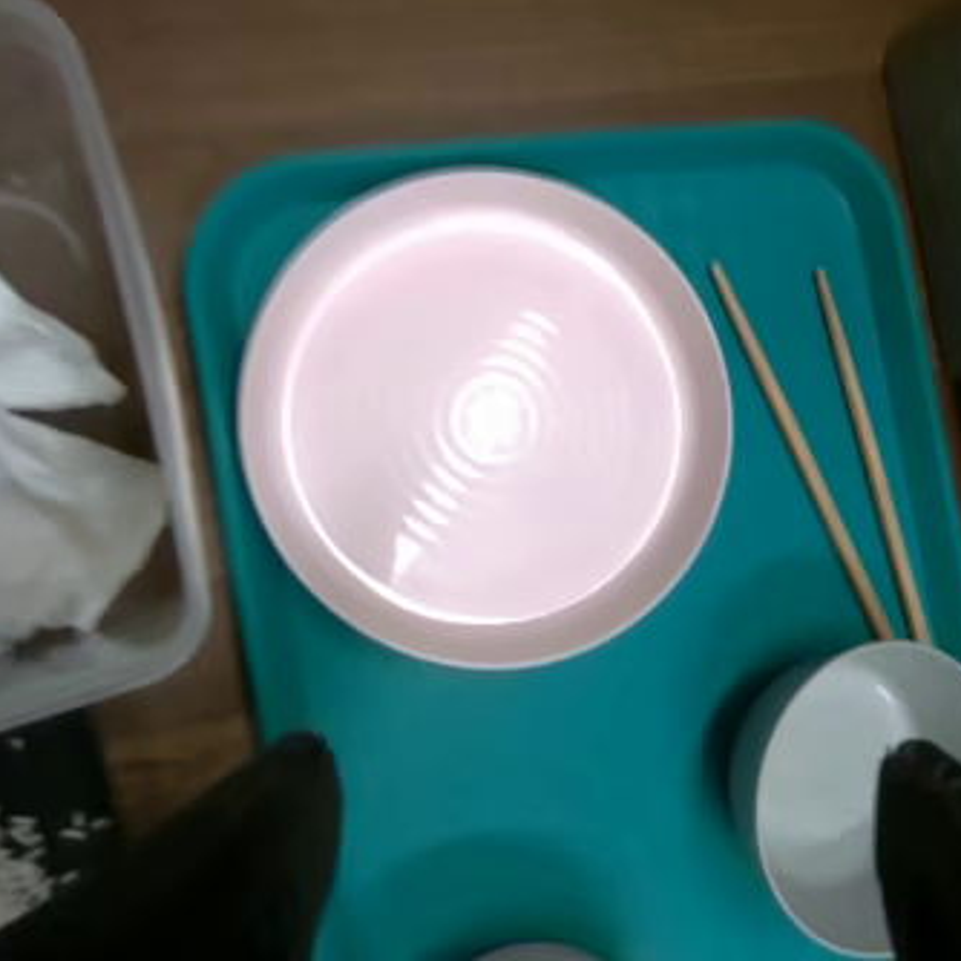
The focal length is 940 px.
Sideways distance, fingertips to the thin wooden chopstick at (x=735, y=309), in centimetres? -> right 5.3 cm
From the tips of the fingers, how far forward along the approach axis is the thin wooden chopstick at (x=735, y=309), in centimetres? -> 32.1 cm
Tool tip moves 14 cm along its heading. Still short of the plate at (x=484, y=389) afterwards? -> yes
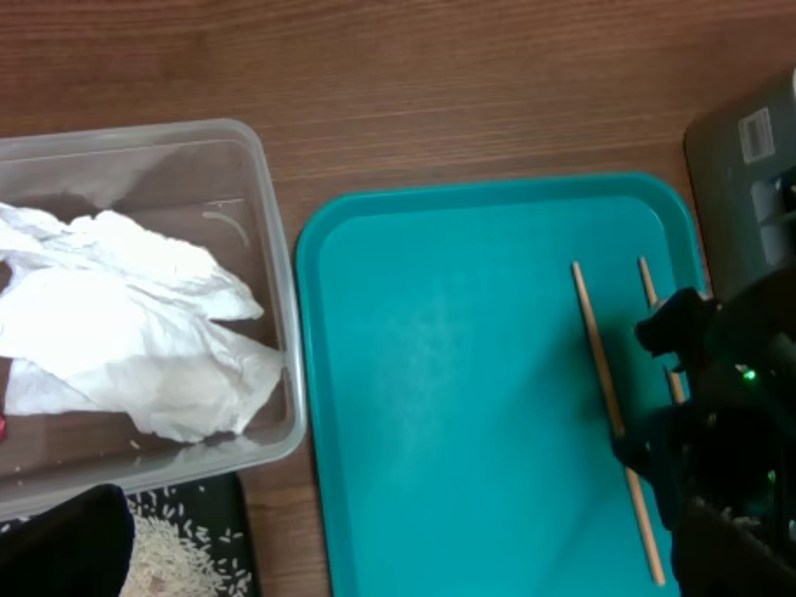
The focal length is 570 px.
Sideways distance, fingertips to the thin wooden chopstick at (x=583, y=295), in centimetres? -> right 13.6 cm
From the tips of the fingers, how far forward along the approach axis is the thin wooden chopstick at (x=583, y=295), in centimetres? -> 32.3 cm
